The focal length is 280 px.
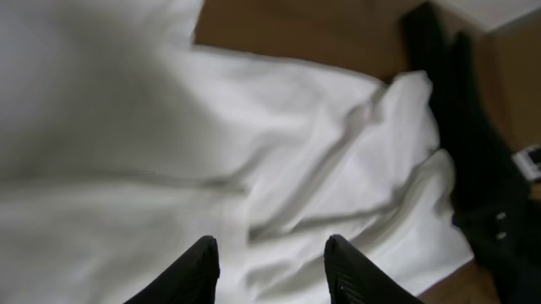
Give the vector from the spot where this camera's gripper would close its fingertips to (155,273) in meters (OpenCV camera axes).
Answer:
(-0.075, 0.045, 0.083)

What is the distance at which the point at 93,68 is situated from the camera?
7.10 inches

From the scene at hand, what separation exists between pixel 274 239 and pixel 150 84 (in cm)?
15.7

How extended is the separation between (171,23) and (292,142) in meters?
0.145

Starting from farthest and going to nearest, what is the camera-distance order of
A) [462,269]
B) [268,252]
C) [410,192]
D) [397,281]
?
[462,269], [410,192], [397,281], [268,252]

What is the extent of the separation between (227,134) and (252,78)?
6.3cm

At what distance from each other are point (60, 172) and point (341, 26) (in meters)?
0.341

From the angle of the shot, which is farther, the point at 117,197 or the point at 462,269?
the point at 462,269

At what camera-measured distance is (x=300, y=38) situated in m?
0.305

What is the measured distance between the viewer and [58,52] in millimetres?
171

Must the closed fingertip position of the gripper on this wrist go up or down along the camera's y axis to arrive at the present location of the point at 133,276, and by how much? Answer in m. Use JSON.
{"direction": "down", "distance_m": 0.044}

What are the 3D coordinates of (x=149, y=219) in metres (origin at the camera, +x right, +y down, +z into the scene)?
(-0.082, 0.045, 0.182)

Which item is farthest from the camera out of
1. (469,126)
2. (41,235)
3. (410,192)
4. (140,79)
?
(469,126)

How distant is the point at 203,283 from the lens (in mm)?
77

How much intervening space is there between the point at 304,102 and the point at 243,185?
11.4 centimetres

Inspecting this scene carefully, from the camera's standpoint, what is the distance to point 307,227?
0.845ft

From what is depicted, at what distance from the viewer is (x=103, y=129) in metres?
0.177

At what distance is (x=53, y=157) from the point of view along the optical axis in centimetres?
15.9

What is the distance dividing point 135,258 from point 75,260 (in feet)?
0.104

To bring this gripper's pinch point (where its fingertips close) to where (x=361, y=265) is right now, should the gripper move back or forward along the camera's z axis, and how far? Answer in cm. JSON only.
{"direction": "back", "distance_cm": 2.6}

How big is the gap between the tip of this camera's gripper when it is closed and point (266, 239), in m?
0.141

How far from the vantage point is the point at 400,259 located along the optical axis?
32.9 cm

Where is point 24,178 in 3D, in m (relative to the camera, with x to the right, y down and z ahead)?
(-0.137, 0.015, 0.150)

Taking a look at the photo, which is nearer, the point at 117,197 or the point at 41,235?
the point at 41,235

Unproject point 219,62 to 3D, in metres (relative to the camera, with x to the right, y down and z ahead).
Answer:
(-0.046, -0.077, 0.237)

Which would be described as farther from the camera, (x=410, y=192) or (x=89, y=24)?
(x=410, y=192)

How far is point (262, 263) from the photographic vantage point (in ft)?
0.731
